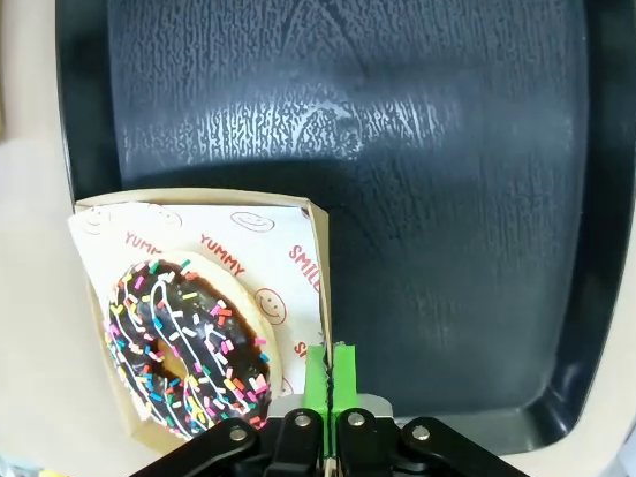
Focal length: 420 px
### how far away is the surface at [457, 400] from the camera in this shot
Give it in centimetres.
23.8 cm.

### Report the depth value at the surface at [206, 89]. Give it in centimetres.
19.3 cm.

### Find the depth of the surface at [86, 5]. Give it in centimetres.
17.4 cm.

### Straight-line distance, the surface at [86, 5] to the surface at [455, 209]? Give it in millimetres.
222 mm.

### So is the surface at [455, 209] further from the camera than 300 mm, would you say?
No.

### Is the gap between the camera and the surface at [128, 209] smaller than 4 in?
No.

